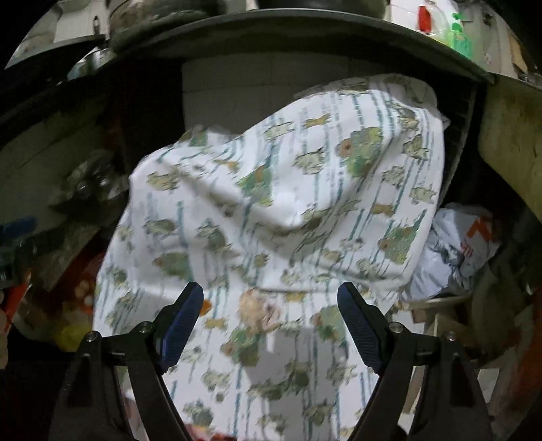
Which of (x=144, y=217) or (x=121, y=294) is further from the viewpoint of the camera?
(x=121, y=294)

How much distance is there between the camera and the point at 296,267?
1.283ft

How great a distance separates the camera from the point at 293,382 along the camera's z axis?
25.8cm

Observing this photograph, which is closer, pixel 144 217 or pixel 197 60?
pixel 144 217

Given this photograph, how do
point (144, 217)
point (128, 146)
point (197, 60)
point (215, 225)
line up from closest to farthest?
point (144, 217)
point (215, 225)
point (128, 146)
point (197, 60)

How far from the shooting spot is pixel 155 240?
0.276m

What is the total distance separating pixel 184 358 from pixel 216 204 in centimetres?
26.0

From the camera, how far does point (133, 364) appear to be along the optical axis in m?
0.048

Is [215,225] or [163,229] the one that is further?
[215,225]

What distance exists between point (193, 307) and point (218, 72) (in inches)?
27.08

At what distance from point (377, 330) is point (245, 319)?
0.270 m

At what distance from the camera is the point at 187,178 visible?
247 millimetres

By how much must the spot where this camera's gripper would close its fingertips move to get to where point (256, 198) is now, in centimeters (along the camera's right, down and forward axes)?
(-1.9, -7.3, 12.6)

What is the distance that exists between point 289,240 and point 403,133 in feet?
0.781

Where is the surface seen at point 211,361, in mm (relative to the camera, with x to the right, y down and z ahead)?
(-96, 217, 279)

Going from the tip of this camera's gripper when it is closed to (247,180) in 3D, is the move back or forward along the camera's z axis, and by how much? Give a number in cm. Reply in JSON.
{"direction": "forward", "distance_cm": 15.2}

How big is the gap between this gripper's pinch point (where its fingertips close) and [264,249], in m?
0.236

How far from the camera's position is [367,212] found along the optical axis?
1.028 ft

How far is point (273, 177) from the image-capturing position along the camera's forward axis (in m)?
0.276

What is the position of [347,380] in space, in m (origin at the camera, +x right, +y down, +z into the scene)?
(0.123, 0.245, 0.252)

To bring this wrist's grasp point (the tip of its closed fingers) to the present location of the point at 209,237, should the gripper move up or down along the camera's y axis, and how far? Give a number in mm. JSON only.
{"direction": "up", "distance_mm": 24}

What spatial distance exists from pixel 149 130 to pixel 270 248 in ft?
1.646

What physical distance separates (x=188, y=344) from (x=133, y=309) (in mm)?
146

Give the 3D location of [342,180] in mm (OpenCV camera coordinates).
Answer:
(90, -60, 247)

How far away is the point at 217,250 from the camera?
309mm

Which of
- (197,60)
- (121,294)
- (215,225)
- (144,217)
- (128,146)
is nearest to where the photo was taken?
(144,217)

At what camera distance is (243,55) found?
46.2cm
